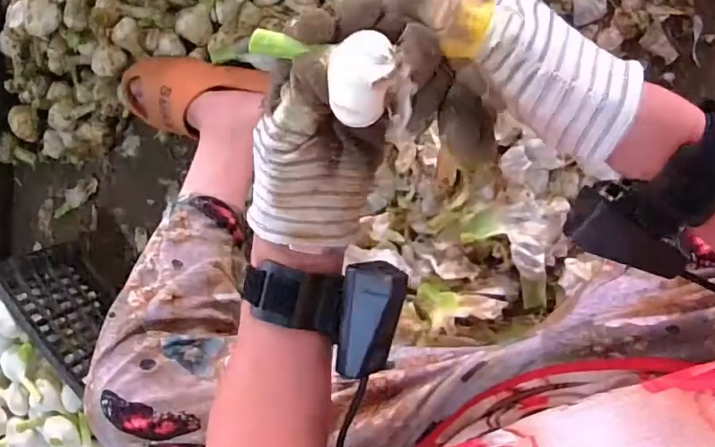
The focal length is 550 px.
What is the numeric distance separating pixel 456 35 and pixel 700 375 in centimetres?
18.9

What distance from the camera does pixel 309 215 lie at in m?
0.309

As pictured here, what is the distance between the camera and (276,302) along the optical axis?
1.066ft

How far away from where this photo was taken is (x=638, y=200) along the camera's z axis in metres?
0.247

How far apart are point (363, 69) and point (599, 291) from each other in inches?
10.14

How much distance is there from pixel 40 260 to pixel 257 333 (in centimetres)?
57.9

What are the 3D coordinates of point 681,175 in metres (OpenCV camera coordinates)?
(0.151, -0.019, 0.227)

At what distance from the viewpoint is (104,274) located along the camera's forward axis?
0.806m

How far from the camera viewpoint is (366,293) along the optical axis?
31.2 centimetres

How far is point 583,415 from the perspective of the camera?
9.13 inches

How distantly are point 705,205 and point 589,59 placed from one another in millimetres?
95

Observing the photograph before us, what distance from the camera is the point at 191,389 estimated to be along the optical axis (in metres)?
0.445

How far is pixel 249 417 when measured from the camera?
32.1 cm

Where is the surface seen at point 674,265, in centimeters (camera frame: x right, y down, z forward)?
(17.3, 2.7, 26.7)

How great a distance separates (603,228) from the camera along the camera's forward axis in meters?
0.260

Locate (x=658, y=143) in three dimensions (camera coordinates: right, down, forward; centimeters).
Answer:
(13.5, -3.4, 22.0)

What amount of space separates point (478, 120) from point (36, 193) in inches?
33.77
